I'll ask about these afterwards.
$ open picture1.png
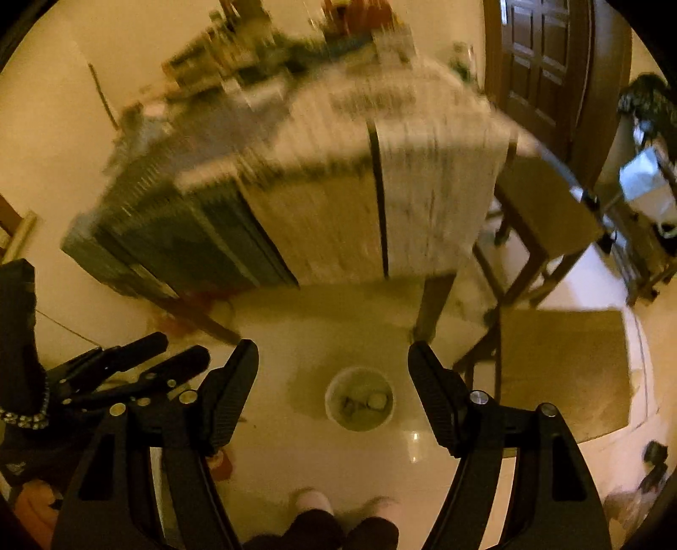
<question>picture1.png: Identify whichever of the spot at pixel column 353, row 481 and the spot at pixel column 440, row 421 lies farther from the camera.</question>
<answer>spot at pixel column 353, row 481</answer>
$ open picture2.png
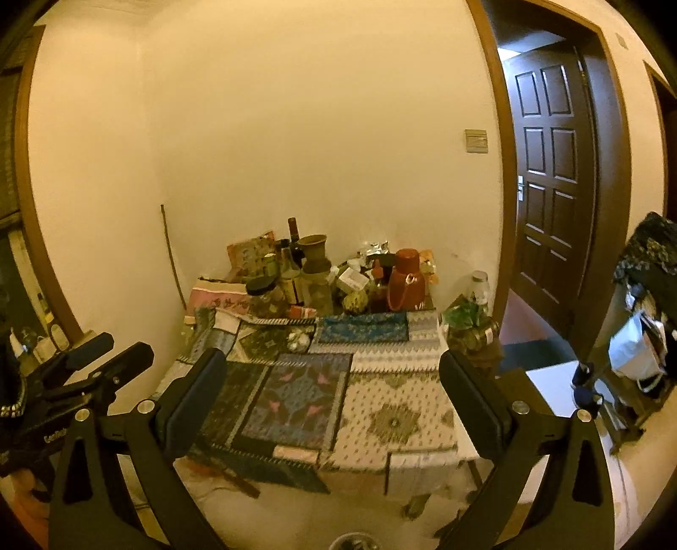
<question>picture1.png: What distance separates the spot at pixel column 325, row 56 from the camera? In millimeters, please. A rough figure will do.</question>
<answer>391</answer>
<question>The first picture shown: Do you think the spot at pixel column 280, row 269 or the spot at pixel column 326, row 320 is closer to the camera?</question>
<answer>spot at pixel column 280, row 269</answer>
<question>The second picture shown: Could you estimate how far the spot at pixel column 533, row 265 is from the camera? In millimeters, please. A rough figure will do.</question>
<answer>1566</answer>
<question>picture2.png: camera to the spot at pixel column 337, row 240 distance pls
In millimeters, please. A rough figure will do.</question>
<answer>1011</answer>
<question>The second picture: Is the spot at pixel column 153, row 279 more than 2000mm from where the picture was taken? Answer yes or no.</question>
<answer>no</answer>
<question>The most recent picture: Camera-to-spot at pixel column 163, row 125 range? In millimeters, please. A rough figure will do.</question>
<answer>878</answer>
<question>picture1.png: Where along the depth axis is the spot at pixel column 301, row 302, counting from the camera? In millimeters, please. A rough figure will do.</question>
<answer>968</answer>
